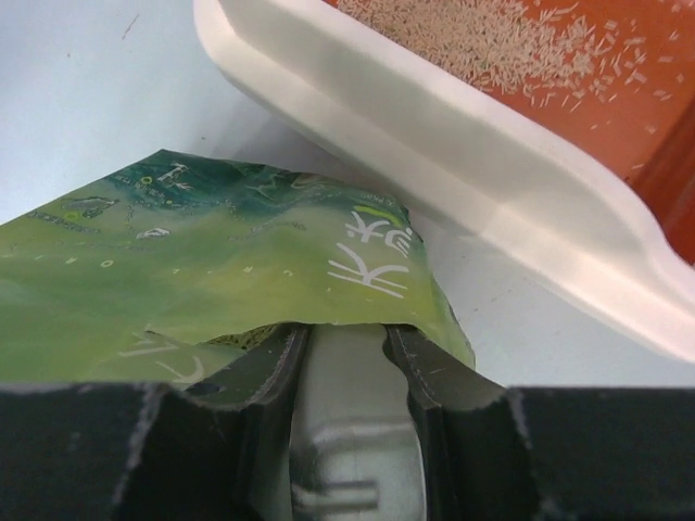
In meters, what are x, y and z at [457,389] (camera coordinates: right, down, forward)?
(0.019, 0.022, 0.075)

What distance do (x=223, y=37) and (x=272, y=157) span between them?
0.116 m

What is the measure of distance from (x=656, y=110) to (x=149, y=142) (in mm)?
409

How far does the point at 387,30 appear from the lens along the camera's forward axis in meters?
0.338

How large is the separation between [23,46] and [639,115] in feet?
1.719

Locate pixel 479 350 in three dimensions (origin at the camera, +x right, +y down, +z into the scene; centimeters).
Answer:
(10.0, 6.8, 33.3)

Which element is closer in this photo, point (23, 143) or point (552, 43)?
point (552, 43)

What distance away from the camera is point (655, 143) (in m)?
0.318

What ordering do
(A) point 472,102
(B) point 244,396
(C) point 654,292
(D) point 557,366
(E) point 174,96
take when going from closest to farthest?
1. (B) point 244,396
2. (A) point 472,102
3. (C) point 654,292
4. (D) point 557,366
5. (E) point 174,96

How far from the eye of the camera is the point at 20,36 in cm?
37.8

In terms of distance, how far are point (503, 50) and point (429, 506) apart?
1.143 ft

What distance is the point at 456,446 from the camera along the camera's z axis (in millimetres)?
51

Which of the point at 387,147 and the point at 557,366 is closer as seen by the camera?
the point at 387,147

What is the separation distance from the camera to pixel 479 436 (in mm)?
44

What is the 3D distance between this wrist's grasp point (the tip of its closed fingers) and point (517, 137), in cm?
10.0

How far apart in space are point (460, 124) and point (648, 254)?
104 millimetres

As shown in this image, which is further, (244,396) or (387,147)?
(387,147)

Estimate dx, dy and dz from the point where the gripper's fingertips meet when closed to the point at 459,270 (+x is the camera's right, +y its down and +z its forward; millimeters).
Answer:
(86, -11, 186)

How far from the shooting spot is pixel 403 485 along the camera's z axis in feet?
0.256

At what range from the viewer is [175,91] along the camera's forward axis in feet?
1.191

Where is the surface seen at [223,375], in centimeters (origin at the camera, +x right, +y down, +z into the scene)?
(-2.6, 2.2, 8.5)

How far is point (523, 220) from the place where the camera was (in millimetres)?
221

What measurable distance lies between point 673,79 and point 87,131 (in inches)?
18.91

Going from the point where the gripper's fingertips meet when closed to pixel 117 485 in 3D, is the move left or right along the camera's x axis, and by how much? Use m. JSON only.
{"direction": "left", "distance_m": 0.016}

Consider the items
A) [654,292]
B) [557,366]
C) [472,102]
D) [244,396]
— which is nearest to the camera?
[244,396]

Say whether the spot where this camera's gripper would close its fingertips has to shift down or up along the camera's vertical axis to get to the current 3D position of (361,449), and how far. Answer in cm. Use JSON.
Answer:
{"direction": "down", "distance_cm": 1.9}

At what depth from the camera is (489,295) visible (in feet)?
1.093
